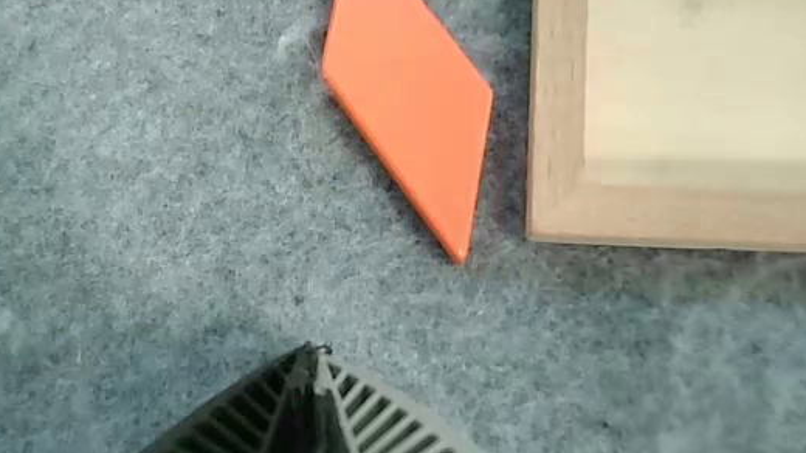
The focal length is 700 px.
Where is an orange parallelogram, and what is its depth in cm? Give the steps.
Pixel: (400, 75)
Edges: (359, 128), (462, 52)
Apparent size = sqrt((462 - 359)^2 + (128 - 52)^2) = 128 px
Real size ≈ 2.5 cm
Distance = focal length * real size / apparent size = 700 * 2.5 / 128 = 13.7 cm
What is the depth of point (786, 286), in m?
0.129
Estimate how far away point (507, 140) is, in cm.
14.1
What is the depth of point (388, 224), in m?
0.142
